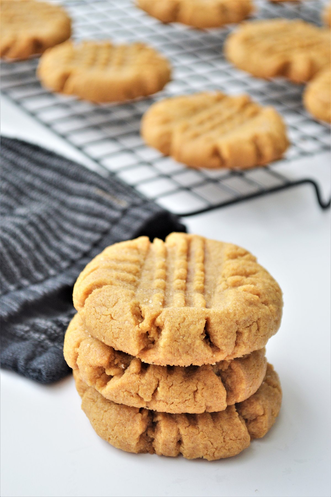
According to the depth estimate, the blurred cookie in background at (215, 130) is 44 cm from the camera.
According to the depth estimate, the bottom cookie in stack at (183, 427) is 28 cm from the camera.
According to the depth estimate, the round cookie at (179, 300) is 28 cm from the camera.
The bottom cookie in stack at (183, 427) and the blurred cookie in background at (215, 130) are 19 cm apart.
